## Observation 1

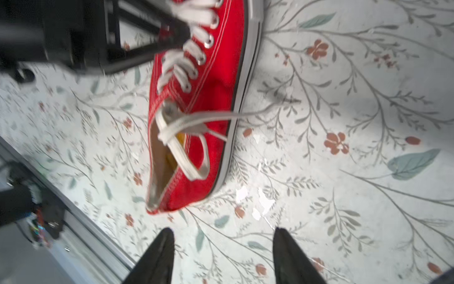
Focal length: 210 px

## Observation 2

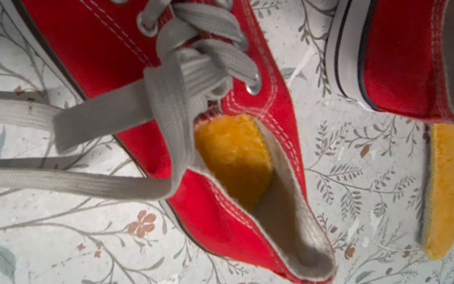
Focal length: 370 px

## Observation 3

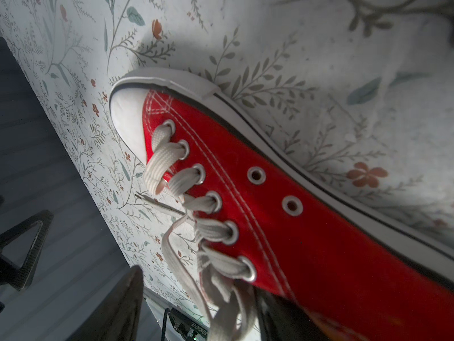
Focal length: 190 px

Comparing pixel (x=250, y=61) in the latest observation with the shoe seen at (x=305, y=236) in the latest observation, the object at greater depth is pixel (x=250, y=61) in the latest observation.
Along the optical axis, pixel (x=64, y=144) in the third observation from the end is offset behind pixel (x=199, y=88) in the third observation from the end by 20.5 centimetres.
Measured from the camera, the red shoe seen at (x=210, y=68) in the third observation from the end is 17.4 centimetres away.
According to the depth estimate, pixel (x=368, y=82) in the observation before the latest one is 22.8 centimetres from the camera.
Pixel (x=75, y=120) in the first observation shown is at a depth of 35.0 centimetres.
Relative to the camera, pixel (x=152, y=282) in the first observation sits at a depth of 6.6 centimetres.
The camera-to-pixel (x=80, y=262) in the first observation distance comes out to 38.9 centimetres.
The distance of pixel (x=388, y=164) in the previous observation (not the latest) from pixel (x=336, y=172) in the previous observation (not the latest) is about 6.0 centimetres.
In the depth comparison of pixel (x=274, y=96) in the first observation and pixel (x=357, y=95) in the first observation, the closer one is pixel (x=357, y=95) in the first observation.
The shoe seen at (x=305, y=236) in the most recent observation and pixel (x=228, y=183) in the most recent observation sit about 3.6 centimetres from each other.
